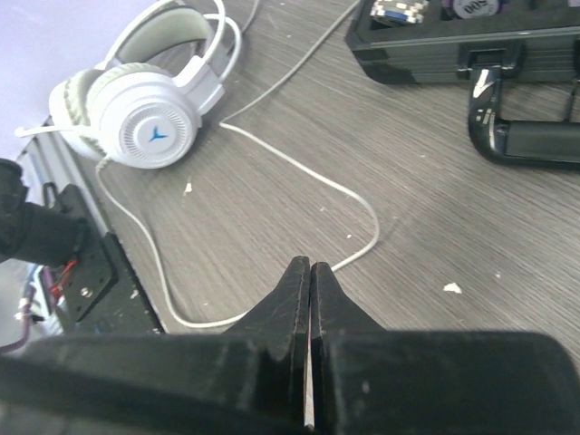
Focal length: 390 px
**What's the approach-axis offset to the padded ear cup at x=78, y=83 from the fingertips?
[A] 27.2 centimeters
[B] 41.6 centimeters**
A

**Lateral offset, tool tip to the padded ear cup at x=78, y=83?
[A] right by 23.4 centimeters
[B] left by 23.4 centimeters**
B

